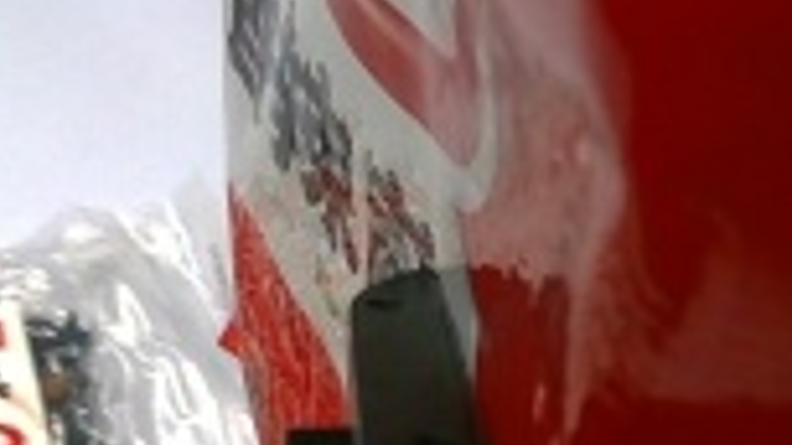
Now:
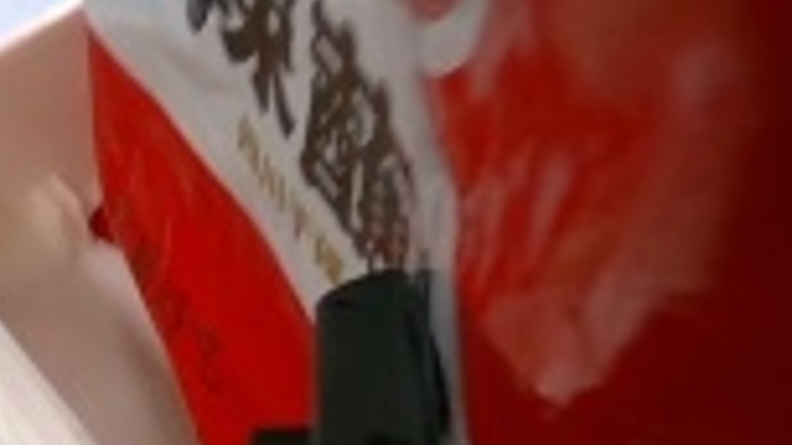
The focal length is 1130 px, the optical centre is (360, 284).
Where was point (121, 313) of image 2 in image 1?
out of view
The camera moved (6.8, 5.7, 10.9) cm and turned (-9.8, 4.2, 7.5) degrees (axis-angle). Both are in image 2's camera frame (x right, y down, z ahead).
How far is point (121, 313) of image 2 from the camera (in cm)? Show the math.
Same point in image 1: out of view, so can't triangulate
Estimated depth ≈ 21.0 cm
